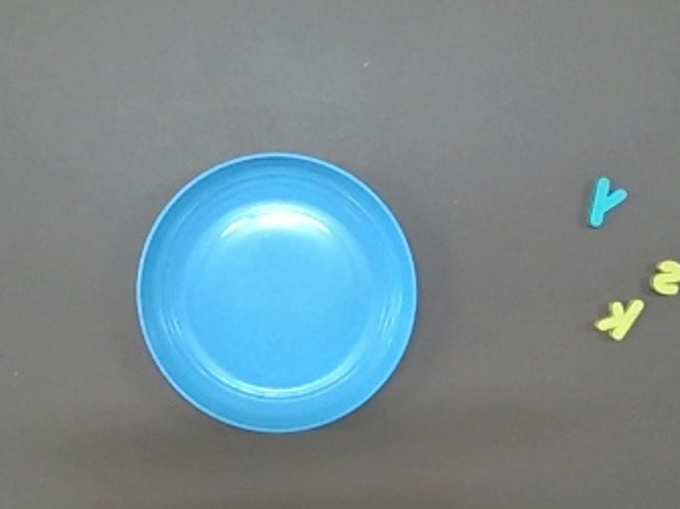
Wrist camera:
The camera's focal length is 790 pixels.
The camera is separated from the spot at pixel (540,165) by 0.587 m.
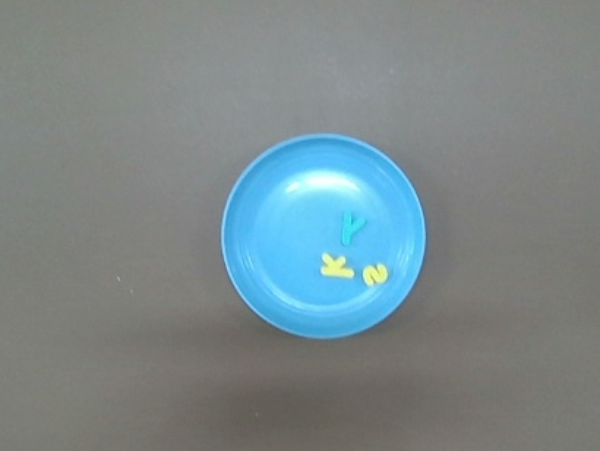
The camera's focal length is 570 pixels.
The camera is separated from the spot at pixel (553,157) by 0.562 m.
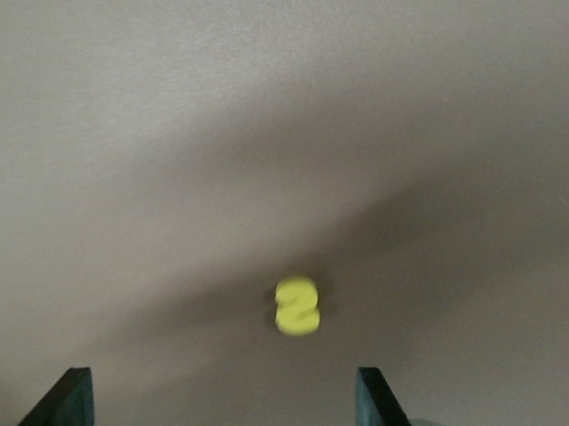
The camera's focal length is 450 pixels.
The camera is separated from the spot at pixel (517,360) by 0.228 m.
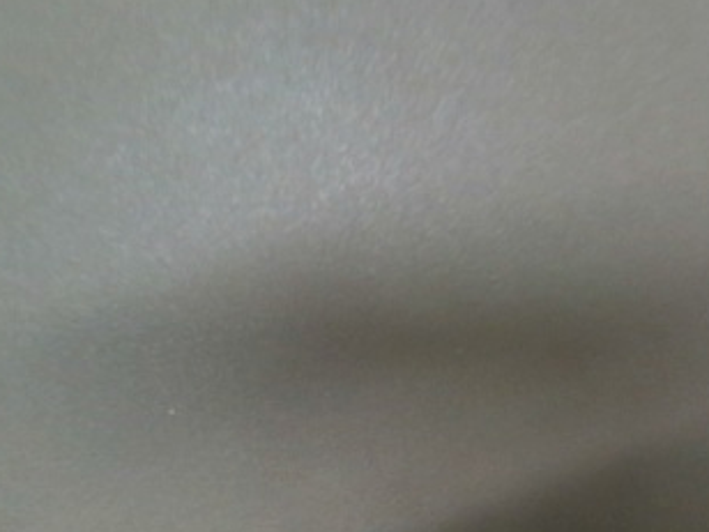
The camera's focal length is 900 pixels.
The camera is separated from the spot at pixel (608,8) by 0.162 m.
